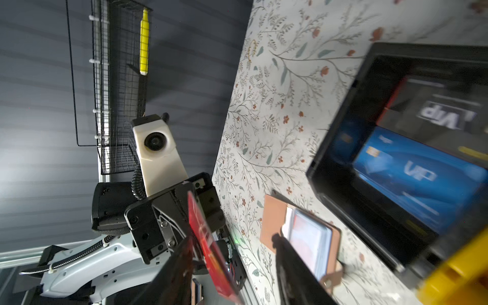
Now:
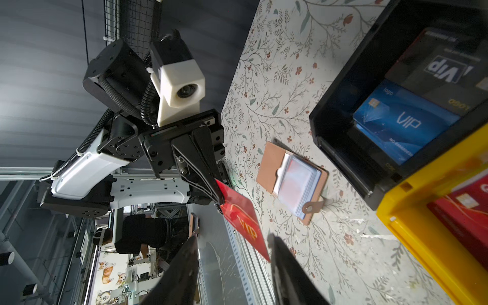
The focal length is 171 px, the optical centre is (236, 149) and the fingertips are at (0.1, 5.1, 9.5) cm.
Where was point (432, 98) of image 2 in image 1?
[439, 146]
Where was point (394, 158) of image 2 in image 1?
[414, 214]
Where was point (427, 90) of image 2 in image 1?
[429, 138]
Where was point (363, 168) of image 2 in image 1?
[381, 229]
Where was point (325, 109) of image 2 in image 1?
[323, 162]
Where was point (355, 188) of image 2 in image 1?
[379, 257]
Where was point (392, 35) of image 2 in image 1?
[375, 86]
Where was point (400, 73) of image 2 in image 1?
[392, 120]
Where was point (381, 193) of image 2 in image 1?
[418, 279]
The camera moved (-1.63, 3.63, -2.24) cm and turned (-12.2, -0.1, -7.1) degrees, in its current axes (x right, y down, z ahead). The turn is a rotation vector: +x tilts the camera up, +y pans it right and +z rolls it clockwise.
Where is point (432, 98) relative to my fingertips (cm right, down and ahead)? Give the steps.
In image 1: (439, 146)
Lens distortion: small, but non-square pixels can throw off triangulation
Depth ≈ 17.6 cm
Right of the camera ≈ 20.3 cm
Down from the camera ≈ -4.9 cm
From the fingertips = (right, down, depth) − fingertips = (20.3, -4.9, 17.6) − (0.1, 5.1, 9.5) = (20.2, -10.0, 8.1) cm
Would the fingertips close on that exact spot? no
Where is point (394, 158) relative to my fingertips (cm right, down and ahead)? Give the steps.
In image 1: (414, 214)
Lens distortion: small
Without the rotation = (414, 214) rotated by (12.2, 0.1, 7.1) degrees = (396, 195)
Shift in y = 195 − 158 = 37 px
Pixels from centre = 195 − 149 = 46 px
Depth = (focal length × move down − pixels from centre × move ahead) / shift = (171 × 3.63 − 46 × (-2.24)) / 37 = (620.73 − (-103.04)) / 37 = 723.77 / 37 = 19.6 cm
Right of the camera ≈ 18.2 cm
Down from the camera ≈ 0.9 cm
From the fingertips = (right, down, depth) − fingertips = (18.2, 0.9, 19.6) − (0.1, 5.1, 9.5) = (18.1, -4.2, 10.1) cm
Would the fingertips close on that exact spot? no
